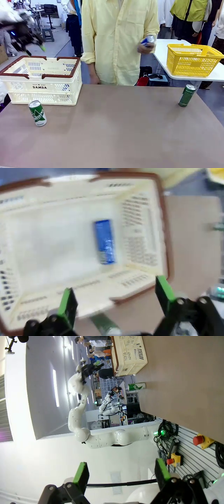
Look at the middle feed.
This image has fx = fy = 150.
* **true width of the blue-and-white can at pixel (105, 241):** 6 cm.
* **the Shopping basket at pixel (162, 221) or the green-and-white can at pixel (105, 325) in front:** The Shopping basket.
